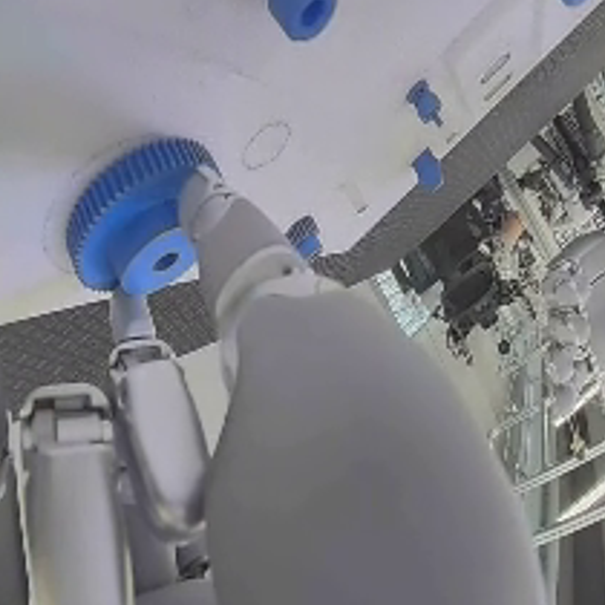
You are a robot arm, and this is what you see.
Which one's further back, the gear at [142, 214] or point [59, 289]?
point [59, 289]
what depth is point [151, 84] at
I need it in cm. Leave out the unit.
9.5
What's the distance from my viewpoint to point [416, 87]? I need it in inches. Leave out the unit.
7.8
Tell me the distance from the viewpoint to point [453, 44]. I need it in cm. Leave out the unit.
18.2
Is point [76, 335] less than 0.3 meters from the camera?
yep
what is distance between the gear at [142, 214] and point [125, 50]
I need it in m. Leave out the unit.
0.044
